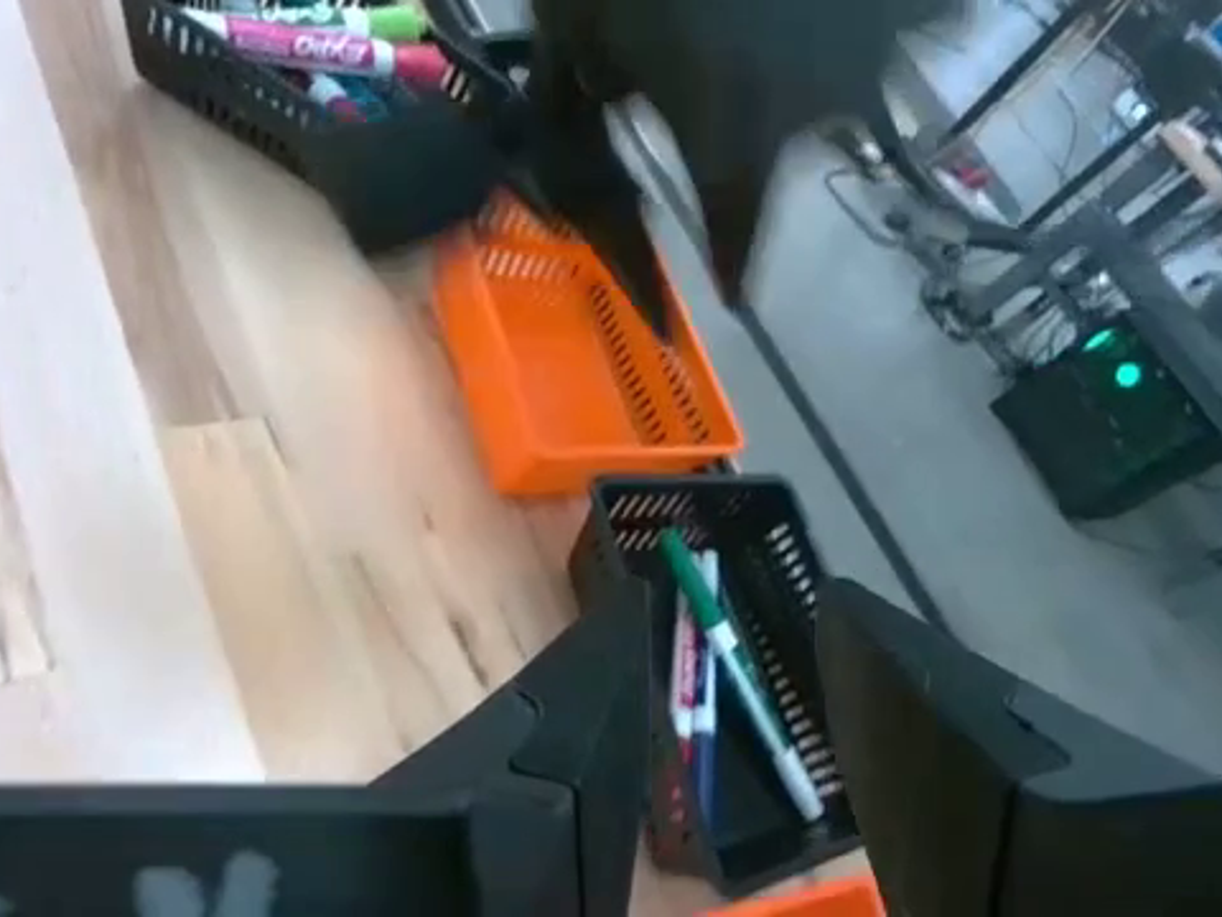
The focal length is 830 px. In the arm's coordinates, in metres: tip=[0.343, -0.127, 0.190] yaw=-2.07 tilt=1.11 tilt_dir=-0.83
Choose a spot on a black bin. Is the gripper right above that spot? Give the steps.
Black bin: at (734, 513)
Where the gripper would land: (310, 876)
Gap right in the picture ~ 0.141 m
Gap up in the picture ~ 0.162 m
Picture right, in the arm's axes = (cos(yaw), sin(yaw)) = (cos(-2.07), sin(-2.07)) = (-0.479, -0.878)
Picture up, in the arm's axes = (-sin(yaw), cos(yaw)) = (0.878, -0.479)
Move = gap right * picture right + gap up * picture up = 0.141 * (-0.479, -0.878) + 0.162 * (0.878, -0.479) = (0.075, -0.201) m
Goal = tip + move = (0.343, -0.127) + (0.075, -0.201) = (0.418, -0.328) m
Length of the move = sqrt(0.075**2 + (-0.201)**2) = 0.215 m
Lined up (within 0.02 m)? 0.215 >= 0.02, so no
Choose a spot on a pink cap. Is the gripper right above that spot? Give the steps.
Pink cap: at (423, 64)
Where the gripper would land: (310, 876)
Gap right in the picture ~ -0.048 m (measured in the arm's xy plane; from this camera angle, the point appears right of the landing spot)
Gap up in the picture ~ 0.351 m
Picture right, in the arm's axes = (cos(yaw), sin(yaw)) = (cos(-2.07), sin(-2.07)) = (-0.479, -0.878)
Picture up, in the arm's axes = (-sin(yaw), cos(yaw)) = (0.878, -0.479)
Move = gap right * picture right + gap up * picture up = -0.048 * (-0.479, -0.878) + 0.351 * (0.878, -0.479) = (0.331, -0.126) m
Goal = tip + move = (0.343, -0.127) + (0.331, -0.126) = (0.674, -0.253) m
Length of the move = sqrt(0.331**2 + (-0.126)**2) = 0.354 m
Lined up (within 0.02 m)? 0.354 >= 0.02, so no
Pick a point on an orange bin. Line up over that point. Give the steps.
Orange bin: at (596, 403)
Where the gripper would land: (310, 876)
Gap right in the picture ~ 0.085 m
Gap up in the picture ~ 0.227 m
Picture right, in the arm's axes = (cos(yaw), sin(yaw)) = (cos(-2.07), sin(-2.07)) = (-0.479, -0.878)
Picture up, in the arm's axes = (-sin(yaw), cos(yaw)) = (0.878, -0.479)
Move = gap right * picture right + gap up * picture up = 0.085 * (-0.479, -0.878) + 0.227 * (0.878, -0.479) = (0.159, -0.183) m
Goal = tip + move = (0.343, -0.127) + (0.159, -0.183) = (0.502, -0.310) m
Length of the move = sqrt(0.159**2 + (-0.183)**2) = 0.242 m
Lined up before the move (within 0.02 m)? 0.242 >= 0.02, so no
